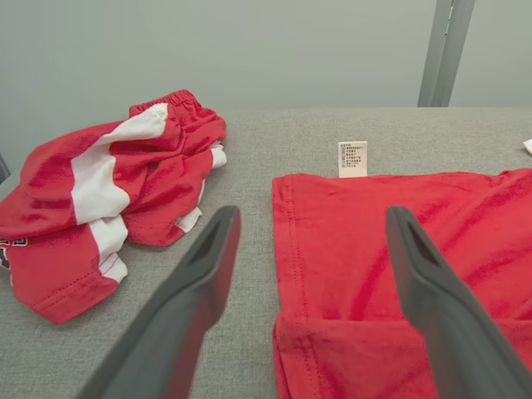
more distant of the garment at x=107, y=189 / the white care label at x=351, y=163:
the white care label
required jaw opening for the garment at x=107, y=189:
10.0 cm
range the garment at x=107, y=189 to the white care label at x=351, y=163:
19.4 cm
